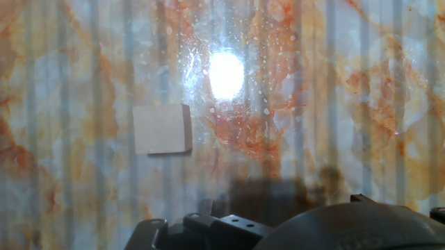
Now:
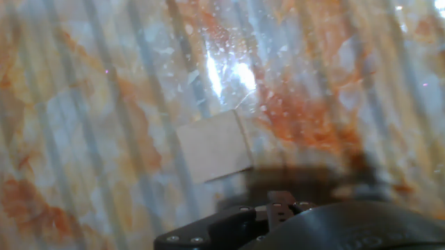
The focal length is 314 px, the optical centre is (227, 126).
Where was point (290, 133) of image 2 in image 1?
[228, 136]
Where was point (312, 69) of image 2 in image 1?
[258, 89]
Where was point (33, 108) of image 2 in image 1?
[23, 60]
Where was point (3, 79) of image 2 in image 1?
[5, 30]
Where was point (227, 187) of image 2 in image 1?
[166, 166]
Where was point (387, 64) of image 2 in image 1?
[317, 102]
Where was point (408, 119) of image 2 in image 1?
[322, 149]
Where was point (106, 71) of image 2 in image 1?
[93, 46]
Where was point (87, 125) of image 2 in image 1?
[65, 86]
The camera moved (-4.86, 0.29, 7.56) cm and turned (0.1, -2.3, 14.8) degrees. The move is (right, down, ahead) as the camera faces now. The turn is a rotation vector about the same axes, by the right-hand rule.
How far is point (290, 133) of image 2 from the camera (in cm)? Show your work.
Match in image 1: (228, 136)
Lens distortion: small
Corrected for the turn = (228, 136) rotated by (-0.1, 2.3, -14.8) degrees = (243, 134)
Shift in x = 243 - 290 = -47 px
Pixels from centre = 243 - 227 = 16 px
Depth = (focal length * move right - pixels from centre * move ahead) / shift = (314 * (-4.86) - 16 * 7.56) / (-47) = (-1526.04 - 120.96) / (-47) = -1647 / (-47) = 35.0 cm
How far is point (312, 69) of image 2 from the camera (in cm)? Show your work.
Match in image 1: (258, 89)
Lens distortion: small
Corrected for the turn = (258, 89) rotated by (-0.1, 2.3, -14.8) degrees = (260, 81)
Shift in x = 260 - 312 = -52 px
Pixels from centre = 260 - 227 = 33 px
Depth = (focal length * move right - pixels from centre * move ahead) / shift = (314 * (-4.86) - 33 * 7.56) / (-52) = (-1526.04 - 249.48) / (-52) = -1775.52 / (-52) = 34.1 cm
